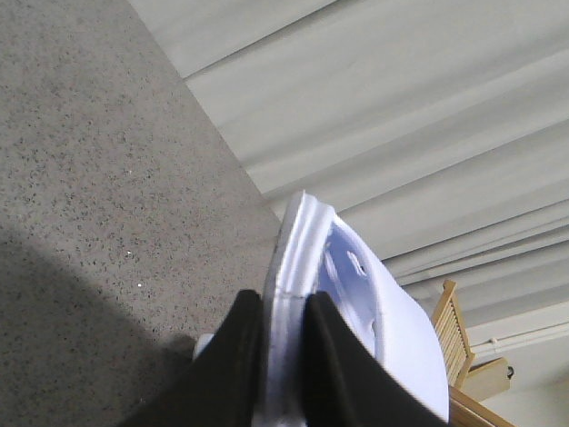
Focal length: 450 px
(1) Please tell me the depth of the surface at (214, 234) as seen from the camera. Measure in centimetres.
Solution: 54.2 cm
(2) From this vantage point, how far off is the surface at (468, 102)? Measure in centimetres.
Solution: 72.1 cm
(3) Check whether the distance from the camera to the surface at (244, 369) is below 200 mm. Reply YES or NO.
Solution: YES
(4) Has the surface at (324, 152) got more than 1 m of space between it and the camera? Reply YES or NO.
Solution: NO
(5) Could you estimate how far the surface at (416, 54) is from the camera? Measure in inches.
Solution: 24.8 in
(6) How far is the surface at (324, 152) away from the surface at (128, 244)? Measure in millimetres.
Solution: 439 mm
